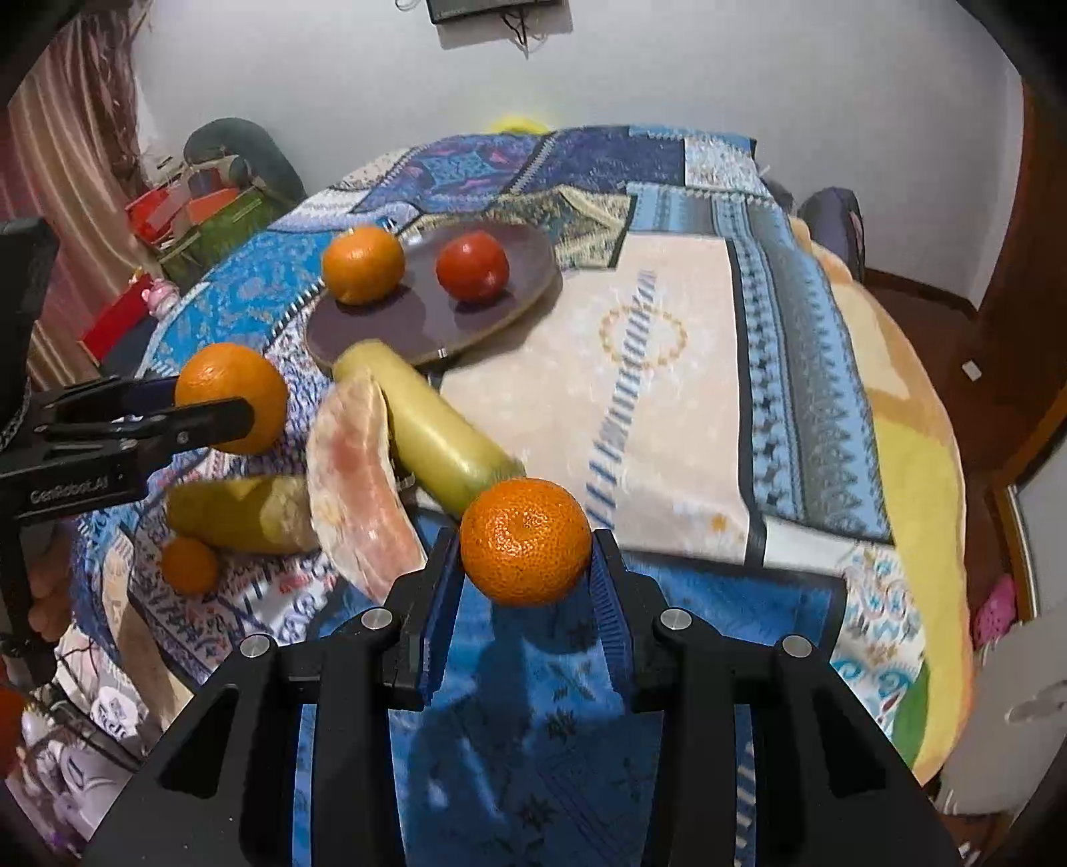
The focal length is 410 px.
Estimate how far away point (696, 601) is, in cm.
14.6
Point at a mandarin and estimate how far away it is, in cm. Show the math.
Pixel: (525, 541)
Edges: (460, 546), (591, 537)
Size in pixels = √((591 − 460)² + (546 − 537)²) = 131 px
Actual size ≈ 3.5 cm
Depth = focal length × actual size / size in pixels = 410 × 3.5 / 131 = 11.0 cm
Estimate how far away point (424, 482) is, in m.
0.174
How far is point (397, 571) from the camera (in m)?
0.150
